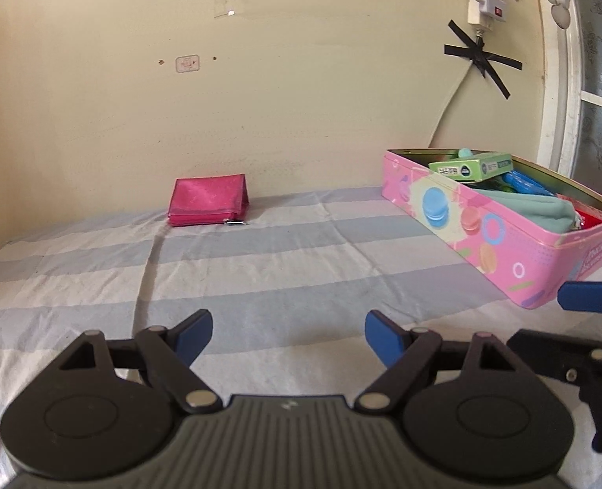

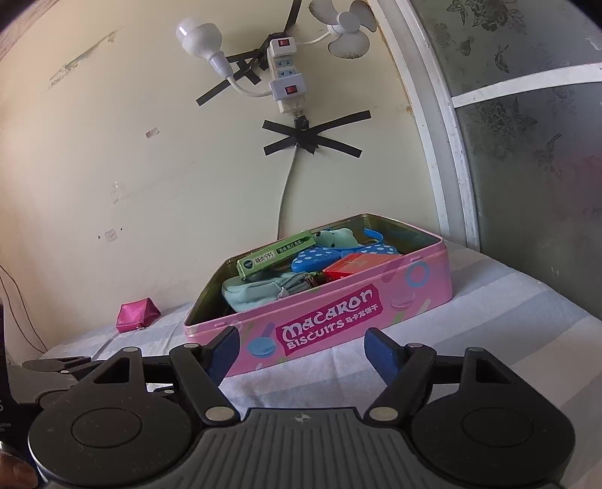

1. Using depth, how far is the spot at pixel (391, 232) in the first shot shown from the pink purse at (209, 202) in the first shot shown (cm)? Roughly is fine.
22
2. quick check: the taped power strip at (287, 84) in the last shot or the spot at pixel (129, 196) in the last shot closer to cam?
taped power strip at (287, 84) in the last shot
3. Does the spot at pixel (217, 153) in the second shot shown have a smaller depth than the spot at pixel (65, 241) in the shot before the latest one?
No.
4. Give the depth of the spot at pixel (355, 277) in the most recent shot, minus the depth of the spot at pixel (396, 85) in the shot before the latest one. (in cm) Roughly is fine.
-13
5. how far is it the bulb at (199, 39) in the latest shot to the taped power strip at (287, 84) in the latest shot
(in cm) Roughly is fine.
19
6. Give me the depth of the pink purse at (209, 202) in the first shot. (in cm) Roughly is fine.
35
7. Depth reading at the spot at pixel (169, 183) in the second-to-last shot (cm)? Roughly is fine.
40
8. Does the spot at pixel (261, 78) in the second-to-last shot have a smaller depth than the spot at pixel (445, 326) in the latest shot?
No.
